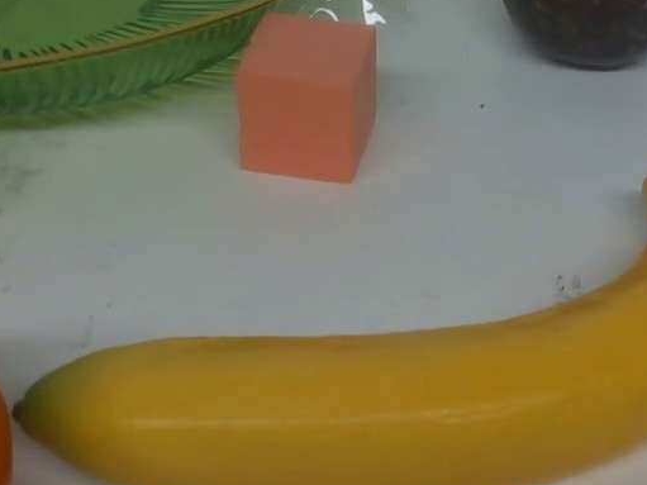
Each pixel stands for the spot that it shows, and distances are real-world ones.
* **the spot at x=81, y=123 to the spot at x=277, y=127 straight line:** 7.4 cm
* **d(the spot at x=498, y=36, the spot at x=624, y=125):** 6.7 cm
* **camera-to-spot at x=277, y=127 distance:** 35.1 cm
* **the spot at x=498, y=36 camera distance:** 42.1 cm
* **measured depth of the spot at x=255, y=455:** 25.4 cm
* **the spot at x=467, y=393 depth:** 25.4 cm
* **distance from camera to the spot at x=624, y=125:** 37.9 cm
